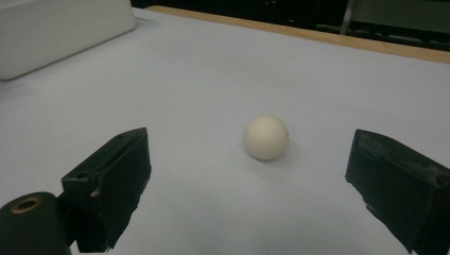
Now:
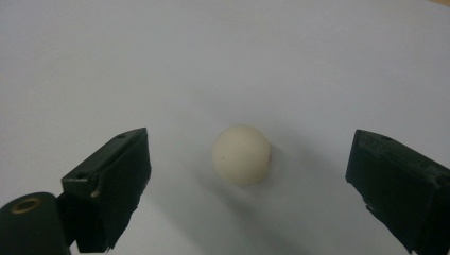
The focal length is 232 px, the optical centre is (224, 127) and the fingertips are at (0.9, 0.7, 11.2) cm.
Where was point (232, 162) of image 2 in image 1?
[262, 136]
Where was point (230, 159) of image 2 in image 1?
[261, 134]
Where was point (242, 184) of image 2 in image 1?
[264, 158]
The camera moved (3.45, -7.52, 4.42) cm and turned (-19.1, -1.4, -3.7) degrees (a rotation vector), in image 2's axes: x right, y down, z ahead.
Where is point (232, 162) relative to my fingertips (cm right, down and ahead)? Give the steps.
In image 1: (262, 136)
Lens distortion: small
Corrected for the turn = (262, 136) rotated by (19.1, 1.4, 3.7) degrees = (272, 59)
Parallax in y = 59 - 162 = -103 px
Pixels from centre = 59 - 127 = -68 px
Depth = (focal length * move down - pixels from centre * move ahead) / parallax = (232 * (-7.52) - (-68) * 4.42) / (-103) = (-1744.64 - (-300.56)) / (-103) = -1444.08 / (-103) = 14.0 cm
Right of the camera = (x - centre x) * depth / focal length = (232 - 224) * 14.0 / 232 = 0.5 cm
Down from the camera = (y - centre y) * depth / focal length = (162 - 127) * 14.0 / 232 = 2.1 cm
Offset = (right, down, depth) - fingertips = (0.5, 2.1, 14.0) - (0.9, 0.7, 11.2) = (-0.4, 1.4, 2.8) cm
Between the fingers? no
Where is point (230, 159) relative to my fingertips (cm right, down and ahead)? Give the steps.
In image 1: (261, 134)
Lens distortion: small
Corrected for the turn = (261, 134) rotated by (19.1, 1.4, 3.7) degrees = (271, 57)
Parallax in y = 57 - 159 = -102 px
Pixels from centre = 57 - 127 = -70 px
Depth = (focal length * move down - pixels from centre * move ahead) / parallax = (232 * (-7.52) - (-70) * 4.42) / (-102) = (-1744.64 - (-309.4)) / (-102) = -1435.24 / (-102) = 14.1 cm
Right of the camera = (x - centre x) * depth / focal length = (230 - 224) * 14.1 / 232 = 0.4 cm
Down from the camera = (y - centre y) * depth / focal length = (159 - 127) * 14.1 / 232 = 1.9 cm
Offset = (right, down, depth) - fingertips = (0.4, 1.9, 14.1) - (0.9, 0.7, 11.2) = (-0.5, 1.2, 2.9) cm
Between the fingers? no
